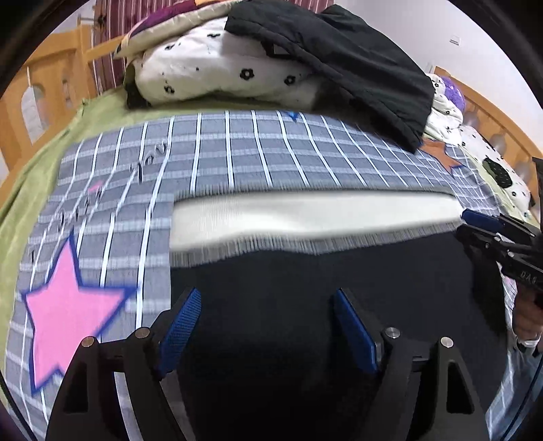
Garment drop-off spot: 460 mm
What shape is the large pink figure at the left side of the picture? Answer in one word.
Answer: Star
In this picture, how far from the camera is the grey checked blanket at (238,159) in millimetres? Roughly is fine.
Answer: 248 mm
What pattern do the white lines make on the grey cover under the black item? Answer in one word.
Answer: Checked
depth from camera for the spot at pixel (309,396)
Give it in millimetres. Roughly is fine.
Answer: 82 mm
From this vantage point, how far off is the point at (221,75) in millimetres? Roughly is fine.
Answer: 302 mm
What's the distance from my viewpoint to the cream waistband at (305,214) in millimetres? Roughly is fine.
Answer: 127 mm
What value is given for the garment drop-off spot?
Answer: The garment drop-off spot is given as 460 mm.
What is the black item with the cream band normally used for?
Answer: It is normally worn as clothing.
